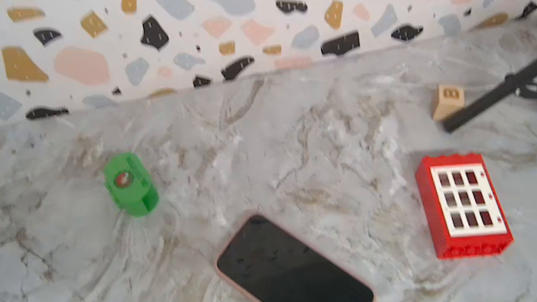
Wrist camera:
Tearing strips off a print of this image starting at its bottom, which of the white grid or the wooden cube at (452, 97) is torn away first? Answer in JSON. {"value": "the white grid"}
Is a leftward sweep from the image centre the one that risks meeting the white grid? Answer in JSON. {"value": "no"}
Does a leftward nudge carry the white grid toward the centre or away from the centre of the image? Answer in JSON. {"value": "toward the centre"}
